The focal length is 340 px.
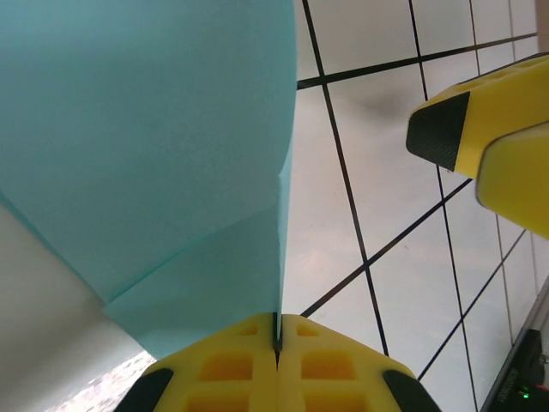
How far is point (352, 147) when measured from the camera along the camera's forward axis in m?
0.178

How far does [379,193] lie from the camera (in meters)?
0.195

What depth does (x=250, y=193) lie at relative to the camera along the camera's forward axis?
0.137 metres

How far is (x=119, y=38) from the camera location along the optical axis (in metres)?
0.105

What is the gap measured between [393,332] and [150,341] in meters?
0.151

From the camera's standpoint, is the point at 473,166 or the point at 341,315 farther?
the point at 341,315

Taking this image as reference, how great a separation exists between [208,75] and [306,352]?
0.101 m

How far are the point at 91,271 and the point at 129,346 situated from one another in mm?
28

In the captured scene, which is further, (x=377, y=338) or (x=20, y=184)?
(x=377, y=338)

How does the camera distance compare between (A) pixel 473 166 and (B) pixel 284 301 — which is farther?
(B) pixel 284 301

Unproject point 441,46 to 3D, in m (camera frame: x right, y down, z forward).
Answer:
(0.121, -0.116, 0.241)

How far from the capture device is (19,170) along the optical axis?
0.294 feet

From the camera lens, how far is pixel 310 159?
15.9 cm

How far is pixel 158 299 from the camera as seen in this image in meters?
0.113

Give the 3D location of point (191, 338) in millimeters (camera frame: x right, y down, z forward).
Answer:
(-29, 46, 120)

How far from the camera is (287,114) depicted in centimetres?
14.9

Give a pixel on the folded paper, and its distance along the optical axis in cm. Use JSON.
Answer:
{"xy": [154, 129], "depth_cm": 11.2}

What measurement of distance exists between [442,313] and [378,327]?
82 millimetres
